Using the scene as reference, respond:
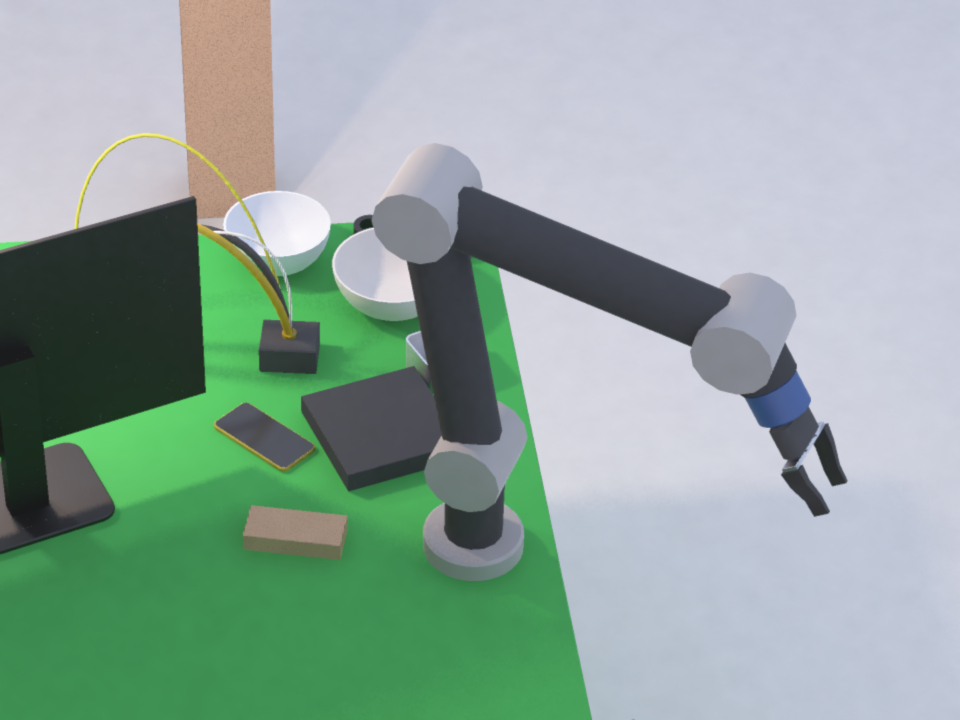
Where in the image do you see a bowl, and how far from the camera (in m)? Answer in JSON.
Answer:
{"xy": [282, 228], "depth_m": 4.423}

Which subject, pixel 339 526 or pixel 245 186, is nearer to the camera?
pixel 339 526

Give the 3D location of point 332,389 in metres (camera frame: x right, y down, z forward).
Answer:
(-0.212, 0.042, 4.118)

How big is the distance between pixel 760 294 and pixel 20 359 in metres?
0.985

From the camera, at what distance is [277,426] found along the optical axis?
4091 millimetres

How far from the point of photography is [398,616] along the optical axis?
3.822 metres

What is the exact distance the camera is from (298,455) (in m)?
4.045

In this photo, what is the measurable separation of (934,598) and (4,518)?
174.1 centimetres

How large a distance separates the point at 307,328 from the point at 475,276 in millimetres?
312

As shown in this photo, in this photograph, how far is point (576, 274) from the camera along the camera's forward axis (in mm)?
3527

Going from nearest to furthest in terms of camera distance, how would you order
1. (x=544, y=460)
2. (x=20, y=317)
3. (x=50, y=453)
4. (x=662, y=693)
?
1. (x=20, y=317)
2. (x=50, y=453)
3. (x=662, y=693)
4. (x=544, y=460)

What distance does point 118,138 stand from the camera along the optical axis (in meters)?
5.848

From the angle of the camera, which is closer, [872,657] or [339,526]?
[339,526]

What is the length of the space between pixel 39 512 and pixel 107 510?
93 millimetres

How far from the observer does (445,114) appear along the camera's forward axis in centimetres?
594.0

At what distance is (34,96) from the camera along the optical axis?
19.527ft

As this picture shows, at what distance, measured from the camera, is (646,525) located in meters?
5.020

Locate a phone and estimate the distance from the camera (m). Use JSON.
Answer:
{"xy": [264, 437], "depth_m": 4.072}

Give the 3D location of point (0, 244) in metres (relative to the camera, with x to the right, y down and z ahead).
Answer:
(-0.739, -0.178, 4.405)
